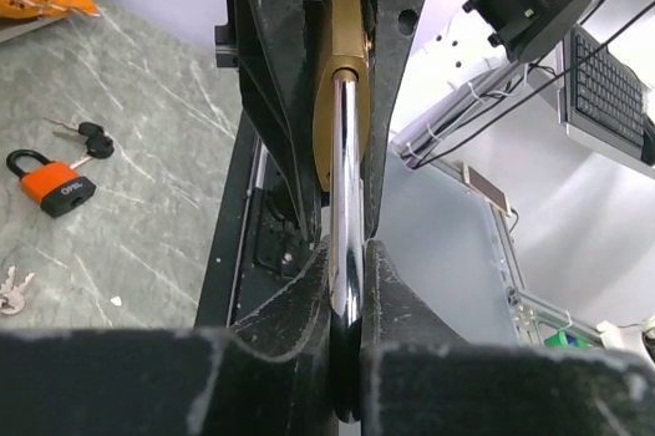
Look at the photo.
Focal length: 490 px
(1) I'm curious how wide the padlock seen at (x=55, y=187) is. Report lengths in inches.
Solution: 1.6
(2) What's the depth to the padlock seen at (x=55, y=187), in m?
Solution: 0.431
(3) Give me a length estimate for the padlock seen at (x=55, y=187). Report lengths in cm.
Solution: 7.6
